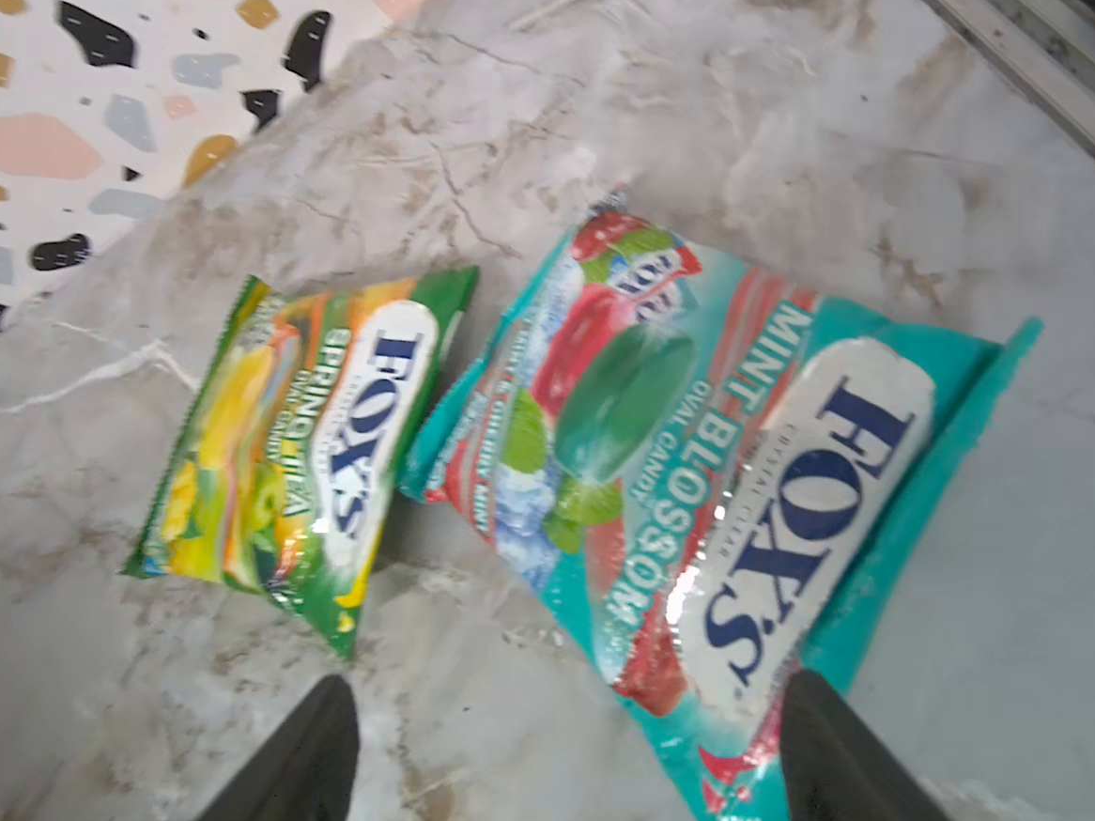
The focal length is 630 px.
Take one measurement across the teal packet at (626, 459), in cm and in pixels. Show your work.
True span ≈ 14.8 cm
Edge pixels: (461, 378), (890, 588)
Span in pixels = √((890 - 461)² + (588 - 378)²) = 478 px
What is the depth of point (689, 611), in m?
0.17
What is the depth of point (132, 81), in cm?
40.3
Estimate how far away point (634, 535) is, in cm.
17.3
